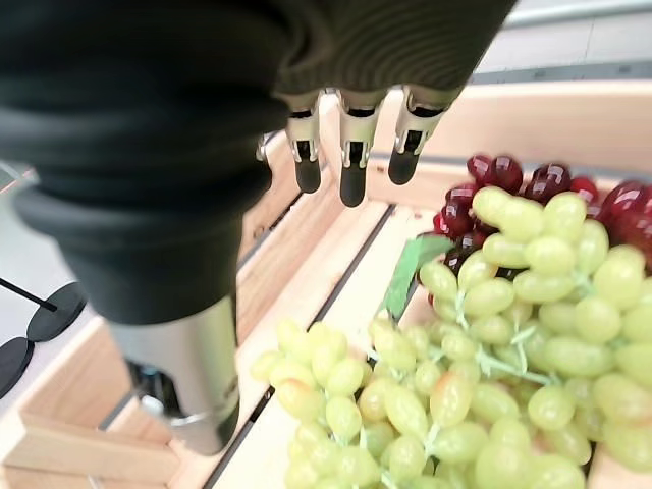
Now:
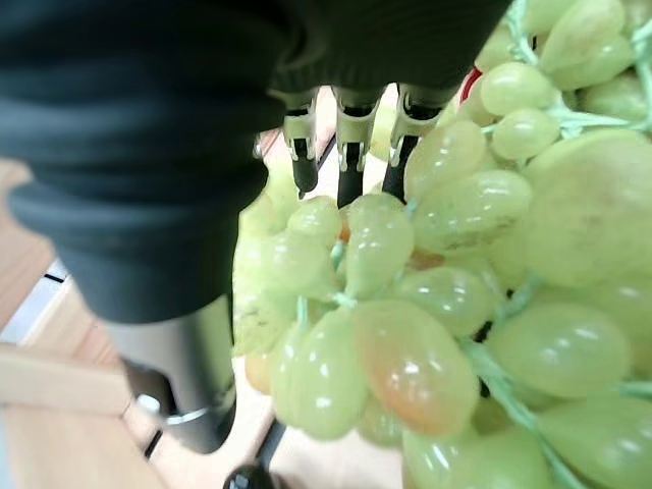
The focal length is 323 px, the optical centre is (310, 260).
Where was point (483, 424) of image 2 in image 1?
out of view
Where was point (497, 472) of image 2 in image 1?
out of view
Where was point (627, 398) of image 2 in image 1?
out of view
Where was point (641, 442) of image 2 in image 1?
out of view
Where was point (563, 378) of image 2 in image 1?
out of view
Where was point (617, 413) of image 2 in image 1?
out of view
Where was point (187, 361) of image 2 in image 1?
on the gripper
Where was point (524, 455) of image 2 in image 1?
out of view
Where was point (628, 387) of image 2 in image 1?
out of view
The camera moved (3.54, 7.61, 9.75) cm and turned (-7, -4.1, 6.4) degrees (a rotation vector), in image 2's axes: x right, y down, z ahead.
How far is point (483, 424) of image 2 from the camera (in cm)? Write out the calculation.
Match in image 1: out of view, so can't triangulate
Depth by eye ≈ 8.6 cm
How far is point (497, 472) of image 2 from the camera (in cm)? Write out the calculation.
Match in image 1: out of view, so can't triangulate
Depth by eye ≈ 7.6 cm
